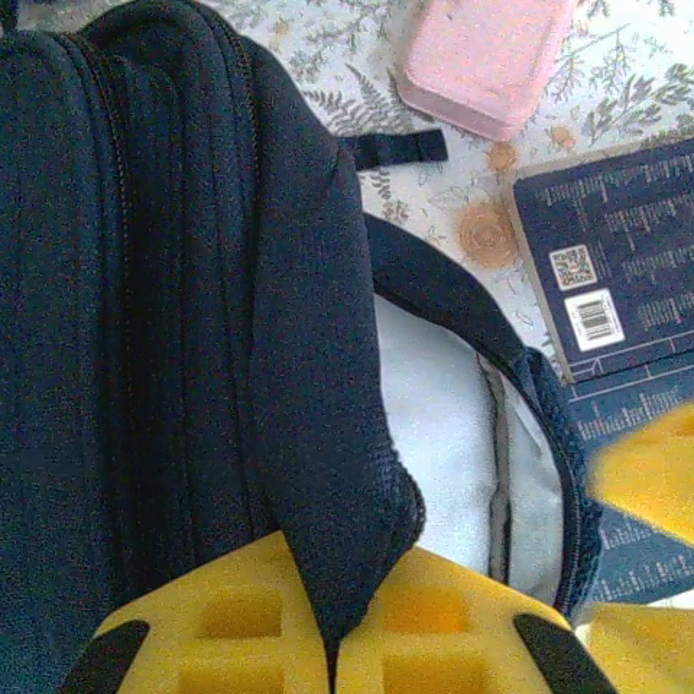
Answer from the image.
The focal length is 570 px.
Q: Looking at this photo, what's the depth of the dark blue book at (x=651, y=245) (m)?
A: around 0.352 metres
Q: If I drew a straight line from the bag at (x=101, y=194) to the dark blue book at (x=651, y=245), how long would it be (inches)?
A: around 13.7 inches
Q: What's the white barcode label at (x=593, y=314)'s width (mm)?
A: around 29 millimetres
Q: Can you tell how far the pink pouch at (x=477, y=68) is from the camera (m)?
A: around 0.347 metres
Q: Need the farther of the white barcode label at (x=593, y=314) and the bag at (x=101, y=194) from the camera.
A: the white barcode label
